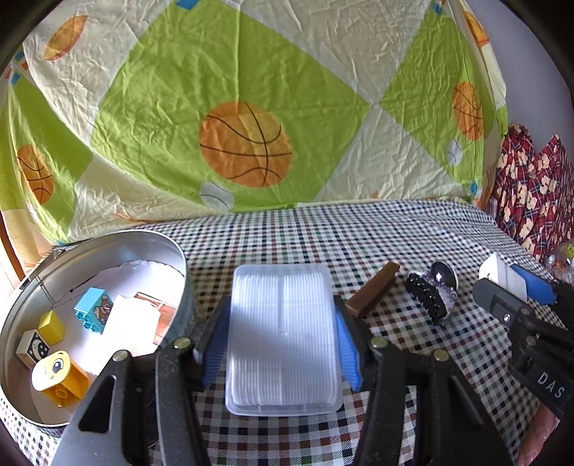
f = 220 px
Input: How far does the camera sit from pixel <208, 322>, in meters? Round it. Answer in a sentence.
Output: The estimated depth of pixel <208, 322> from the camera is 0.09 m.
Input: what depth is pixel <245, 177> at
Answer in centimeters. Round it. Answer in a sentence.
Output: Pixel <245, 177> lies at roughly 37 cm from the camera.
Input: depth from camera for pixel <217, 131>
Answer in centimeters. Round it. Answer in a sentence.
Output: Relative to the camera, pixel <217, 131> sits at a depth of 31 cm.
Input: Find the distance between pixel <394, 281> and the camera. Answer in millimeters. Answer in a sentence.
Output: The distance between the lens and pixel <394, 281> is 218 mm.
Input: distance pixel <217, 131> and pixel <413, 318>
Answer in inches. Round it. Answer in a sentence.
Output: Pixel <217, 131> and pixel <413, 318> are 15 in apart.
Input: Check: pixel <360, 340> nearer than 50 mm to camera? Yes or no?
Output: No
